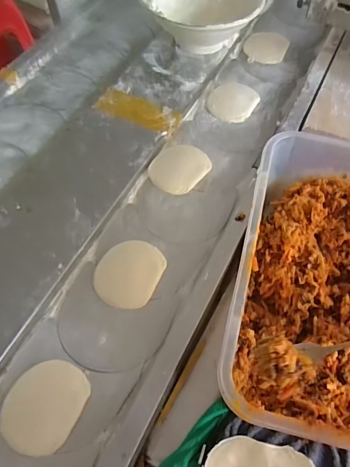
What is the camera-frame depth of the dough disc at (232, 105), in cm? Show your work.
Edges: (206, 101), (259, 101)
Real size across the view: about 9.6 cm
Size in pixels = 259 - 206 = 53 px
Focal length: about 380 px
Depth = focal length * real size / size in pixels = 380 * 9.6 / 53 = 68.8 cm
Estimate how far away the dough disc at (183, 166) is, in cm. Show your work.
Edges: (158, 188), (198, 148)
Real size across the view: about 8.9 cm
Size in pixels = sqrt((198 - 158)^2 + (188 - 148)^2) = 57 px
Depth = focal length * real size / size in pixels = 380 * 8.9 / 57 = 59.3 cm
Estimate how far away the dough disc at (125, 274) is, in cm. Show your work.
Edges: (95, 268), (166, 268)
Real size across the view: about 9.5 cm
Size in pixels = 166 - 95 = 71 px
Depth = focal length * real size / size in pixels = 380 * 9.5 / 71 = 50.8 cm
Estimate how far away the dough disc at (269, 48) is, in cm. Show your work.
Edges: (242, 46), (289, 46)
Real size across the view: about 9.3 cm
Size in pixels = 289 - 242 = 47 px
Depth = focal length * real size / size in pixels = 380 * 9.3 / 47 = 75.2 cm
